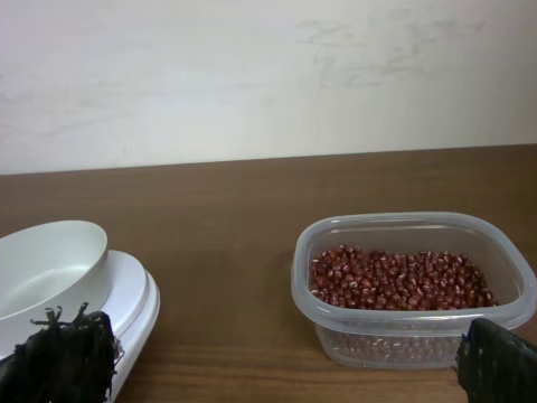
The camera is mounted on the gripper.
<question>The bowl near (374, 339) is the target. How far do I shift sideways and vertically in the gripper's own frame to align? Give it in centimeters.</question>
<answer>Go 5 cm right and 11 cm down.</answer>
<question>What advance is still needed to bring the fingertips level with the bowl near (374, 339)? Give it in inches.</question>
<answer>4 in forward.</answer>
